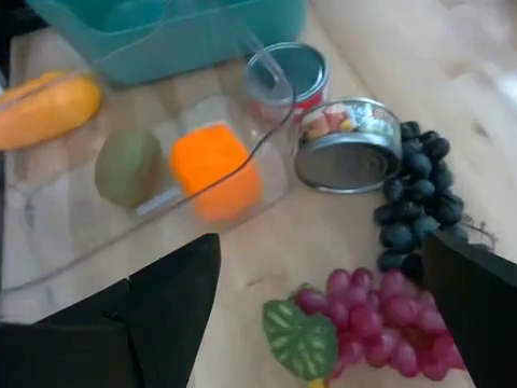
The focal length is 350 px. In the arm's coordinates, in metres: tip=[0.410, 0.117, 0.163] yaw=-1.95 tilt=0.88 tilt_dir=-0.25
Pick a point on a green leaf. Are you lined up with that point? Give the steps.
Green leaf: at (303, 340)
Spot straight below the gripper: (344, 319)
Error right in the picture ≈ -0.025 m
Error up in the picture ≈ -0.012 m
Picture right, in the arm's axes = (cos(yaw), sin(yaw)) = (cos(-1.95), sin(-1.95)) = (-0.370, -0.929)
Picture up, in the arm's axes = (-sin(yaw), cos(yaw)) = (0.929, -0.370)
Move = error right × picture right + error up × picture up = -0.025 × (-0.370, -0.929) + (-0.012) × (0.929, -0.370) = (-0.002, 0.028) m
New position = tip + move = (0.410, 0.117) + (-0.002, 0.028) = (0.408, 0.145) m
Length of the move = √((-0.002)² + 0.028²) = 0.028 m
Lined up (within 0.02 m)? 0.028 ≥ 0.02, so no
